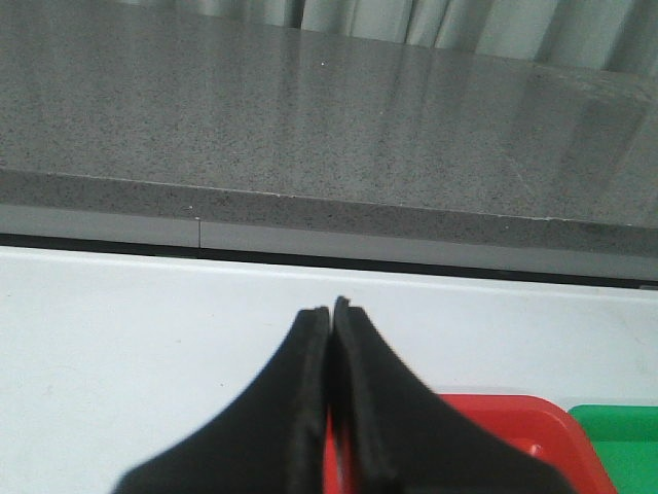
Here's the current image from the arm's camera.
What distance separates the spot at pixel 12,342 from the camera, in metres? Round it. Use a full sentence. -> The spot at pixel 12,342 is at a depth of 0.44 m.
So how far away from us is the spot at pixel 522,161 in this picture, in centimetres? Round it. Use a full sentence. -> The spot at pixel 522,161 has a depth from the camera of 68 cm.
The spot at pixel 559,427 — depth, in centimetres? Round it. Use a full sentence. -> The range from the camera to the spot at pixel 559,427 is 42 cm.
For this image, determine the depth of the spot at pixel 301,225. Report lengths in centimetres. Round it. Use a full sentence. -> Measured from the camera, the spot at pixel 301,225 is 54 cm away.
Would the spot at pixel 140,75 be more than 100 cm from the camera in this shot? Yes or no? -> No
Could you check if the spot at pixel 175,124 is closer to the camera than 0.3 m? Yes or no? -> No
